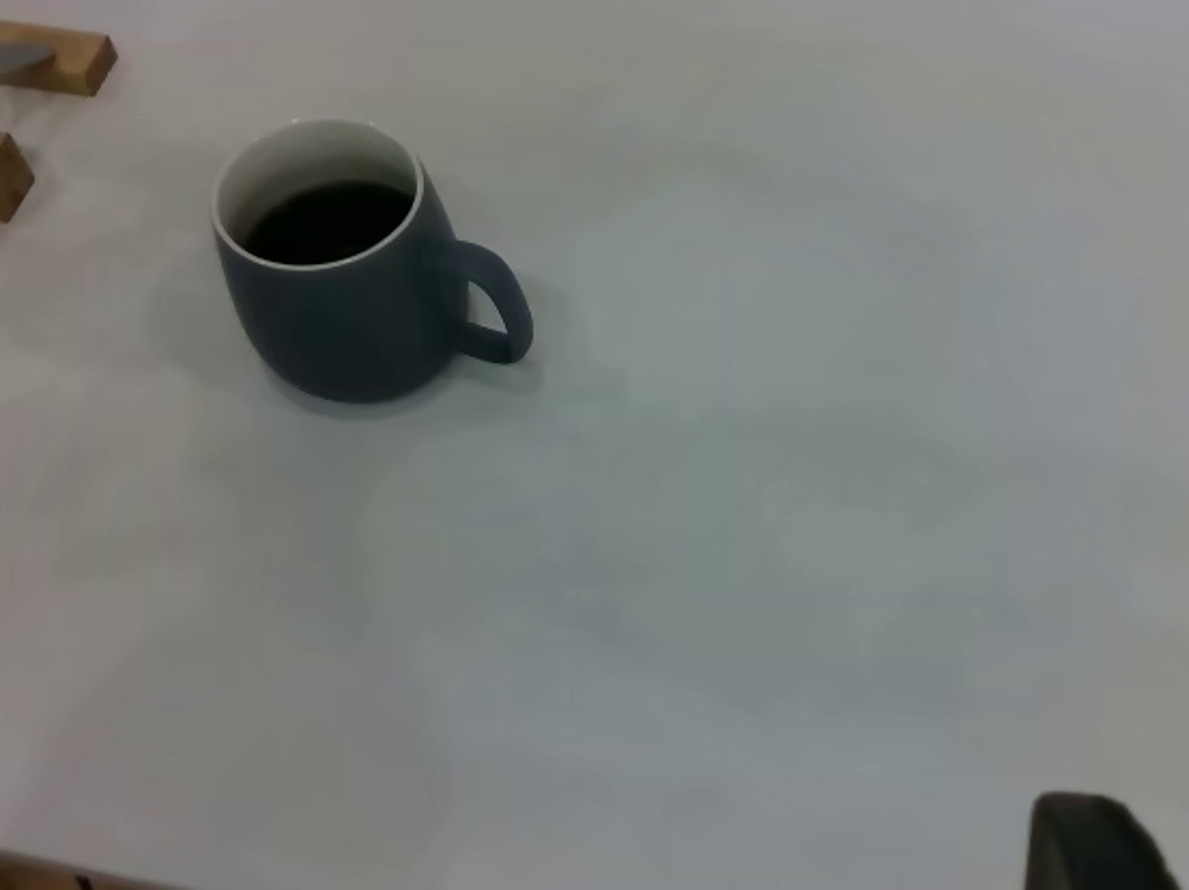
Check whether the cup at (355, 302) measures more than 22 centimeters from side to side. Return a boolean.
False

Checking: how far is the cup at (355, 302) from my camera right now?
52.4 centimeters, roughly.

